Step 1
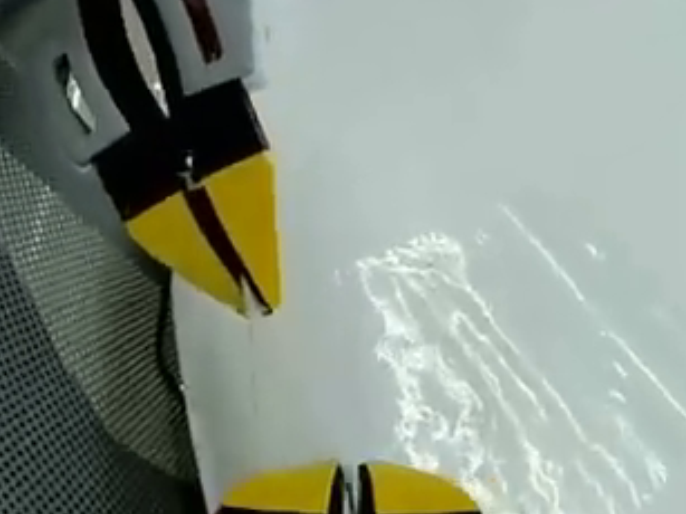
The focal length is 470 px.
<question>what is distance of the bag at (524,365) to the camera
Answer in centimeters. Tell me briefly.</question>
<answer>About 19.4 centimetres from the camera.</answer>
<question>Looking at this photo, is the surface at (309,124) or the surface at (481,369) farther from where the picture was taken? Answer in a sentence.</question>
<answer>The surface at (309,124) is the more distant one.</answer>
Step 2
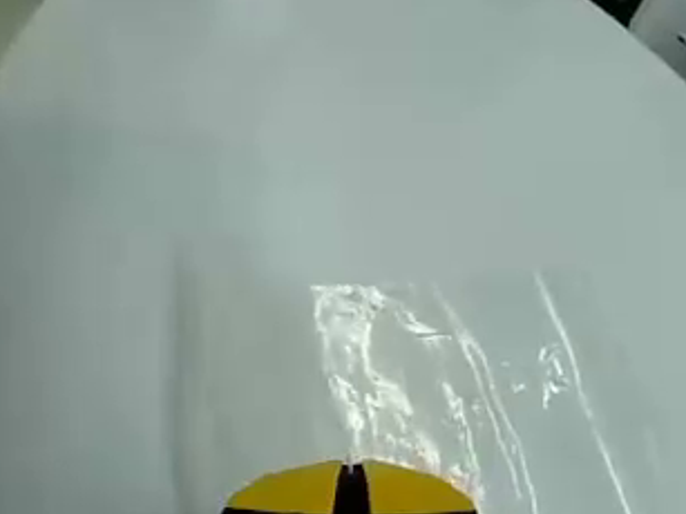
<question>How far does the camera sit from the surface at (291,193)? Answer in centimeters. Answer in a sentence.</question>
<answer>It's roughly 25.2 centimetres from the lens.</answer>
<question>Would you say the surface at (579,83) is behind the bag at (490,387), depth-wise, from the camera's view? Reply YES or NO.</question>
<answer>YES.</answer>
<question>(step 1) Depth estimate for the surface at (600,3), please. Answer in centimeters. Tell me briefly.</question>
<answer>61.8 centimetres, roughly.</answer>
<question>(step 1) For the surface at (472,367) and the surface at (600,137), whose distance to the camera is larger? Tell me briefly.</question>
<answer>Probably the surface at (600,137).</answer>
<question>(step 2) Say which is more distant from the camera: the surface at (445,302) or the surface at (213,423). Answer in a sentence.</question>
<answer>The surface at (445,302), it's more distant.</answer>
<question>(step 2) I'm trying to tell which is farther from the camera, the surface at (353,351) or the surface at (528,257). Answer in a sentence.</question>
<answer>That's the surface at (528,257).</answer>
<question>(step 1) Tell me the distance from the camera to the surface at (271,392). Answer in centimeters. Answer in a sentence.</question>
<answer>It's roughly 18.8 centimetres from the lens.</answer>
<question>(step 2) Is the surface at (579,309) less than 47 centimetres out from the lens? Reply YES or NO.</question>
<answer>YES.</answer>
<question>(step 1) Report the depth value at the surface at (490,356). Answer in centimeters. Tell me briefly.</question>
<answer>Depth: 19.8 centimetres.</answer>
